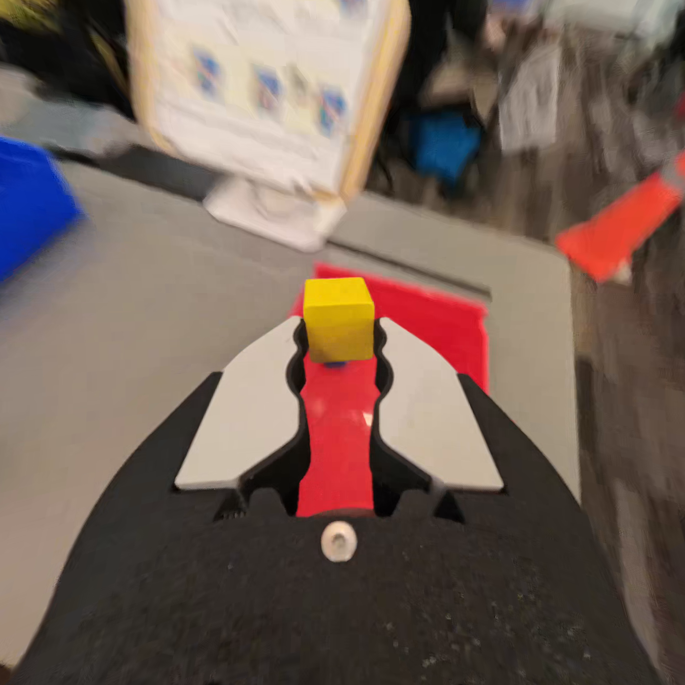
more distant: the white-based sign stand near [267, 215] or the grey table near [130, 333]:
white-based sign stand
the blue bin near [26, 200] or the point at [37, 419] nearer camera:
point at [37, 419]
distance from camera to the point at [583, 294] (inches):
57
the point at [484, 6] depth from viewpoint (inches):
47
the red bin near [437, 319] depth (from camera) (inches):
15
